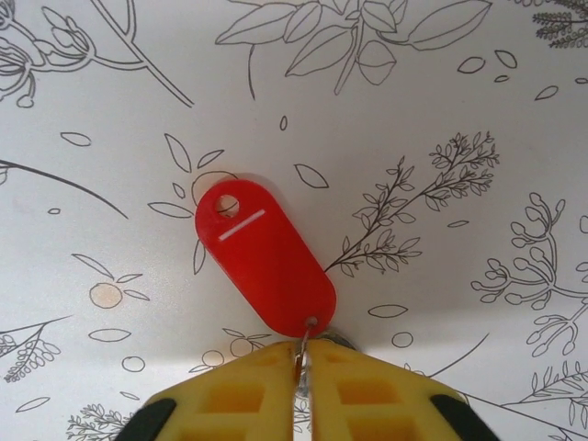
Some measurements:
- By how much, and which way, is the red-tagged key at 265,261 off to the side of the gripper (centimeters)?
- It's 0.9cm left.
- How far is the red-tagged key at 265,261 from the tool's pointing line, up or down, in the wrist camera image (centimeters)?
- That's 2.2cm up, gripper frame.
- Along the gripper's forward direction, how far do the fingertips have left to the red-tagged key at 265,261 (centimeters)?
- 1.2cm.
